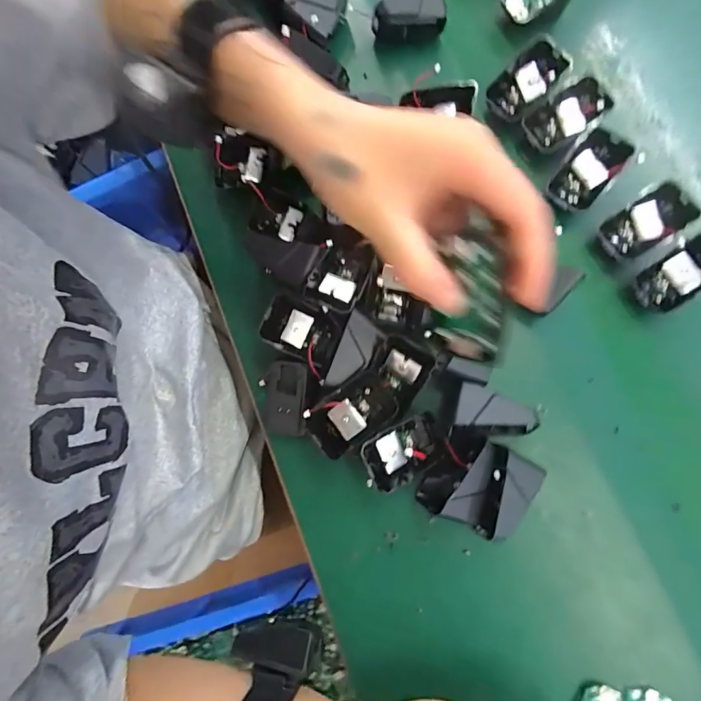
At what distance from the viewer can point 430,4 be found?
380mm

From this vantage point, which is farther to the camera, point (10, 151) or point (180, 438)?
point (180, 438)

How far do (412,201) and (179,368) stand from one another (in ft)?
0.896

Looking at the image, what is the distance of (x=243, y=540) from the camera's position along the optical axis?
449mm

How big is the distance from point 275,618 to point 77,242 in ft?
1.078

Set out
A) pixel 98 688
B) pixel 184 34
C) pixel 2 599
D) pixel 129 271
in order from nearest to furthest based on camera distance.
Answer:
pixel 2 599
pixel 184 34
pixel 98 688
pixel 129 271

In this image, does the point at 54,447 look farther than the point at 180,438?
No

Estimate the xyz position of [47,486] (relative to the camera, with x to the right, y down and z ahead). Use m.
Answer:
(-0.165, 0.074, 0.225)

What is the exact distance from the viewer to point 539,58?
0.379 m

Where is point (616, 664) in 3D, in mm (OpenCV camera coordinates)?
(201, 237, 313)

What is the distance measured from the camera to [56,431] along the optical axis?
237 millimetres

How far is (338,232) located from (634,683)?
0.413 m

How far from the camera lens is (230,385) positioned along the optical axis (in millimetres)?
423

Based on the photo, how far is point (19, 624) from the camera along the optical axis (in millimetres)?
209

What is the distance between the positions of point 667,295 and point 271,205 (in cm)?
34.9

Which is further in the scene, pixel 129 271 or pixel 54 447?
pixel 129 271

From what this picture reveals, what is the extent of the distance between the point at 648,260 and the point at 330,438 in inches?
12.13

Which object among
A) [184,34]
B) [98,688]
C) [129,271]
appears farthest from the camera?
[129,271]

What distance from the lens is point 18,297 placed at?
211 millimetres

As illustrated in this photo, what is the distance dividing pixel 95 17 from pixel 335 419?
0.299 meters

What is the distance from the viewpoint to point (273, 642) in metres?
0.323

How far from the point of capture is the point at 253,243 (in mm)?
369

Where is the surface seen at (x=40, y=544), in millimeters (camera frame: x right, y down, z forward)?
(-160, 100, 214)
